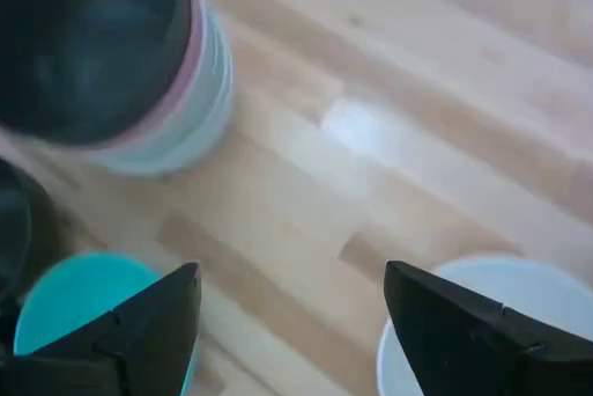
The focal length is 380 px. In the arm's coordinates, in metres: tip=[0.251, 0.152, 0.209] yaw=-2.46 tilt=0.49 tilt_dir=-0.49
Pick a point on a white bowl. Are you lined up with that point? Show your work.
White bowl: pixel (535, 297)
Going straight down, the gripper lands at: (320, 252)
Offset right in the image ≈ 0.150 m
Offset up in the image ≈ -0.029 m
Image right, in the arm's axes = (cos(yaw), sin(yaw)) = (cos(-2.46), sin(-2.46)) = (-0.777, -0.630)
Image up, in the arm's axes = (-sin(yaw), cos(yaw)) = (0.630, -0.777)
Move = offset right × image right + offset up × image up = 0.150 × (-0.777, -0.630) + (-0.029) × (0.630, -0.777) = (-0.135, -0.072) m
New position = tip + move = (0.251, 0.152) + (-0.135, -0.072) = (0.116, 0.080) m
Distance to move = √((-0.135)² + (-0.072)²) = 0.153 m
Lined up (within 0.02 m)? 0.153 ≥ 0.02, so no
